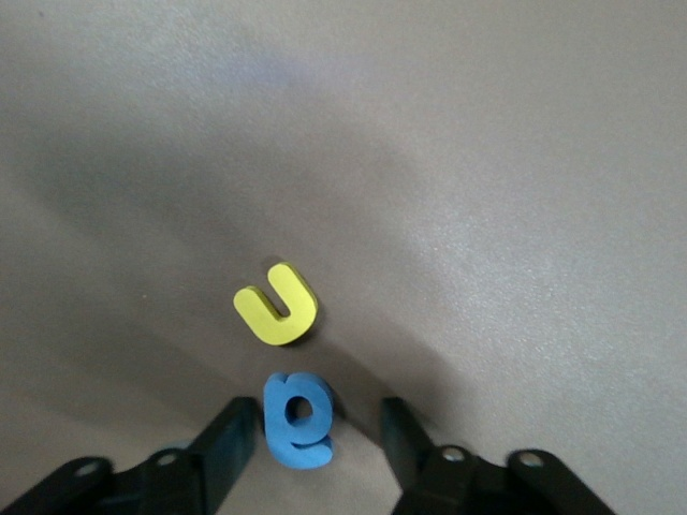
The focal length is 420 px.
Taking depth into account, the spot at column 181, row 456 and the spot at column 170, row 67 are 122 mm apart.
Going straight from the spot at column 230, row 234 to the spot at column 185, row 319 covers 35 mm.
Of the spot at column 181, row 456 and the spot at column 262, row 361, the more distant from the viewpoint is the spot at column 262, row 361.
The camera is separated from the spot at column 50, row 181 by 143 mm.
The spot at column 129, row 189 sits 143 mm from the camera.
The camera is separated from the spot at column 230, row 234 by 144 mm.
